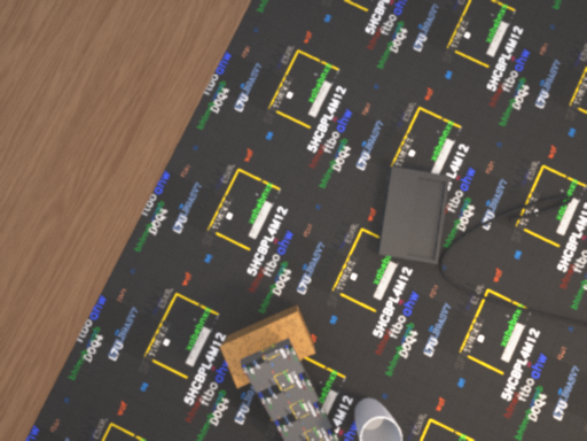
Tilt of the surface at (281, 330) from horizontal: 0°
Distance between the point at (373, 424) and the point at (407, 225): 29 cm
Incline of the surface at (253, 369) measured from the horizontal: 28°
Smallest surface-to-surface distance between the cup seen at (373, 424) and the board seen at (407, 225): 21 cm
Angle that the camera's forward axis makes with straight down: 4°
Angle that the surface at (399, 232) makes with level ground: 0°
